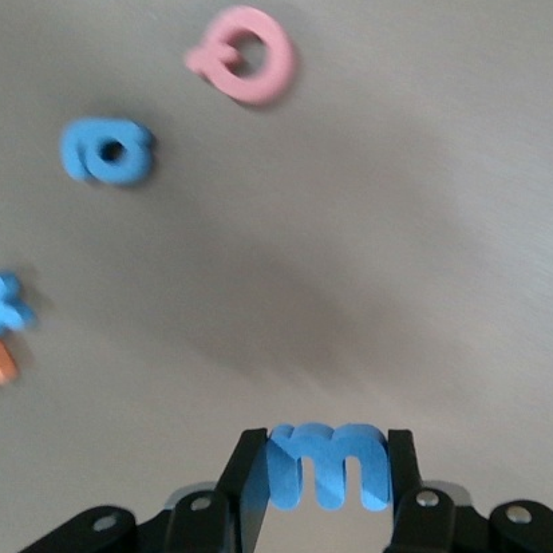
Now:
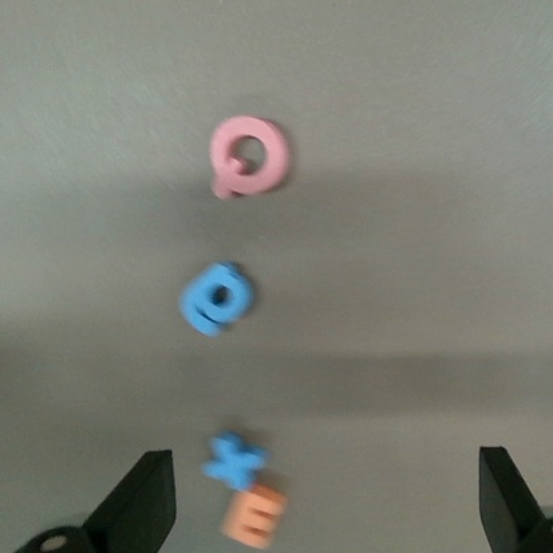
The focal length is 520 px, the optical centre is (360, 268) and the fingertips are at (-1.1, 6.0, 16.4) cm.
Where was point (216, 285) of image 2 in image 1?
[115, 141]
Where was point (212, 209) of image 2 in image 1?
[171, 73]
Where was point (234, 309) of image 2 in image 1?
[116, 174]
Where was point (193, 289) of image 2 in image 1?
[89, 127]
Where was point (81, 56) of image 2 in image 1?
out of view
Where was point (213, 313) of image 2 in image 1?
[91, 162]
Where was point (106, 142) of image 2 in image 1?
out of view
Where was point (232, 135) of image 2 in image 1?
[245, 26]
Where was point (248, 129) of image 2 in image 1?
[264, 32]
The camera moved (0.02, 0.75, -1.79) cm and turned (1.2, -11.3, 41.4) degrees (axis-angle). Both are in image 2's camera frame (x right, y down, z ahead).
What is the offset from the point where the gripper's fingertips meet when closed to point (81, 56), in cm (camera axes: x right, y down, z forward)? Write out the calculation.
In image 1: out of view, so can't triangulate
Depth by eye ≈ 23.0 cm
Right of the camera ≈ -12.5 cm
Down from the camera ≈ -9.5 cm
From the fingertips = (right, down, depth) - fingertips = (-12.5, -9.5, 23.0) - (-1.1, 6.0, 16.4) = (-11.4, -15.5, 6.6) cm
If I closed now, would that point be between the fingertips? no
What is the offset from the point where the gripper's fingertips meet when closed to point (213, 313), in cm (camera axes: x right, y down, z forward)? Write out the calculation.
In image 1: (91, 162)
Lens distortion: small
With the camera's turn undone = (91, 162) rotated by (-1.2, 11.3, -41.4) degrees = (204, 334)
Disparity in y = 334 - 313 = 21 px
Pixels from centre = 334 - 268 = 66 px
Depth = (focal length × move down - pixels from centre × move ahead) / disparity = (520 × 0.75 - 66 × (-1.79)) / 21 = (390 - (-118.14)) / 21 = 508.14 / 21 = 24.2 cm
Right of the camera = (x - centre x) × depth / focal length = (213 - 360) × 24.2 / 520 = -6.8 cm
Down from the camera = (y - centre y) × depth / focal length = (313 - 268) × 24.2 / 520 = 2.1 cm
From the fingertips = (right, down, depth) - fingertips = (-6.8, 2.1, 24.2) - (-1.1, 6.0, 16.4) = (-5.7, -3.9, 7.8) cm
If I closed now, would that point be between the fingertips? no
